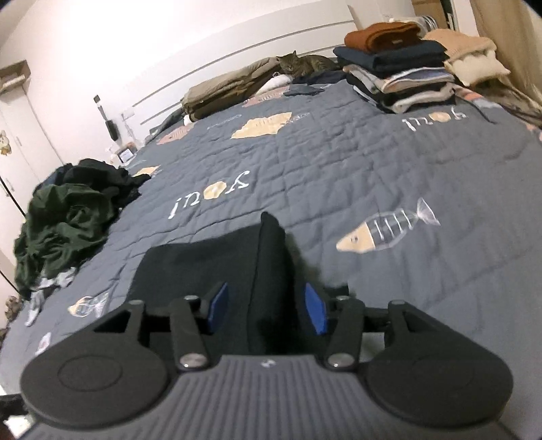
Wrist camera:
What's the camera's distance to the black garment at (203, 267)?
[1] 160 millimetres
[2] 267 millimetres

2

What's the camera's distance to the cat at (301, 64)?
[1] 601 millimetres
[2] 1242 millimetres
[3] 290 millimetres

2

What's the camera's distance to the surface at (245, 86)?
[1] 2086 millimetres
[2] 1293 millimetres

2

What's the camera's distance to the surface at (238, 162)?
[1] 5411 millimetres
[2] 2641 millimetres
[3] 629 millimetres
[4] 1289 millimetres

3

